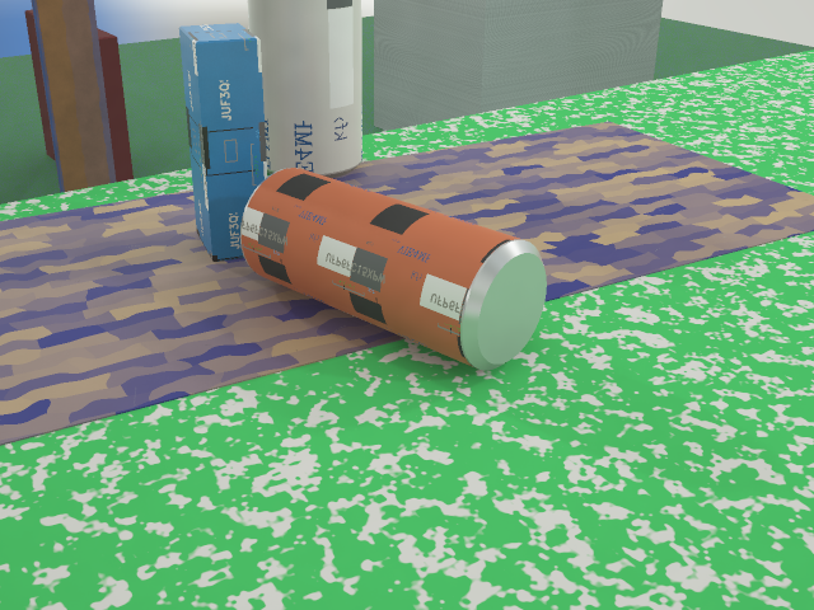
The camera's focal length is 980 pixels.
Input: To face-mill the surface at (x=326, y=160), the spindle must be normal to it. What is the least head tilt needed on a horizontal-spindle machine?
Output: 0°
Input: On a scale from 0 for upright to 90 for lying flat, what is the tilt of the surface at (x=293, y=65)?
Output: 0°
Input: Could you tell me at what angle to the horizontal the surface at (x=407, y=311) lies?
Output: 85°
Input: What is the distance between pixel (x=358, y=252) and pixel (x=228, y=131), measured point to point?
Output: 107 millimetres
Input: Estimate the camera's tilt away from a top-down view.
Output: 64°
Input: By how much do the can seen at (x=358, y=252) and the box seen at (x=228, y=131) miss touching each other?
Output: 21 millimetres
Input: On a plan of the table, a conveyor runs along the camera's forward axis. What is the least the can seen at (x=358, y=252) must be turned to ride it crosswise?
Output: 41°
